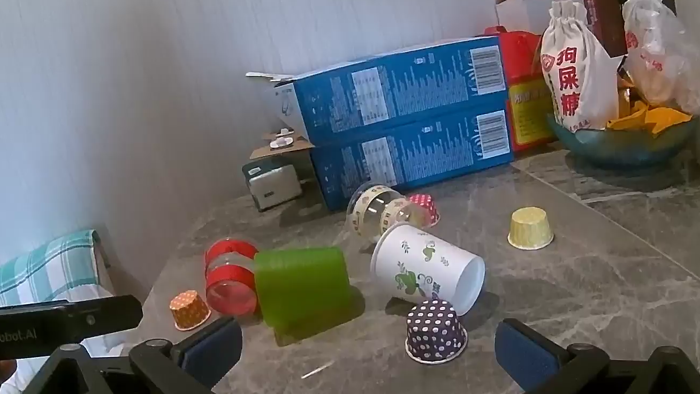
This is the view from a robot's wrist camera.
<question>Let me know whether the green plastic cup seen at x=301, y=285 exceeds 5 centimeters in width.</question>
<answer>Yes</answer>
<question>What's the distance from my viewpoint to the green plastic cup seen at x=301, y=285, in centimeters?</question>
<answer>Approx. 33.6 centimeters</answer>
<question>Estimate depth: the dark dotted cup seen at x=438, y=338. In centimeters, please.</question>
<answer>Approx. 27.3 centimeters</answer>
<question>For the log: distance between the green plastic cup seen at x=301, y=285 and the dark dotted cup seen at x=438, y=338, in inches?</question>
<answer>Approx. 5.0 inches</answer>
